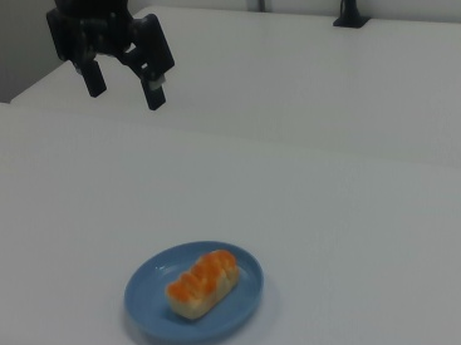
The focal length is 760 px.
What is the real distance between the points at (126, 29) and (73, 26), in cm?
7.5
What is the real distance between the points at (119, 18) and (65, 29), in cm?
9.2
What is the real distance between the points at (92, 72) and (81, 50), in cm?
4.4
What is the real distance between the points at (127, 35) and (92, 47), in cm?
5.7
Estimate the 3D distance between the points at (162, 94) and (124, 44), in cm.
6.6
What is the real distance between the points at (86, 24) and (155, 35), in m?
0.082
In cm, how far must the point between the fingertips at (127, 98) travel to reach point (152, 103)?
5.1
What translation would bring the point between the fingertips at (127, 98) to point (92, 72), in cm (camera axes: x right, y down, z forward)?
-4.1, -3.0, 0.7
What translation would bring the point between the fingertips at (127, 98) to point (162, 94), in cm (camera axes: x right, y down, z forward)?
4.3, 0.0, -3.7
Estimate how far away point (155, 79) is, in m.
0.794
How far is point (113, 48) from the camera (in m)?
0.780
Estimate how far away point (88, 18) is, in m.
0.752
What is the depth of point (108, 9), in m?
0.753
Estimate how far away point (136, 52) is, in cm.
78.7
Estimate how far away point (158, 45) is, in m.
0.767
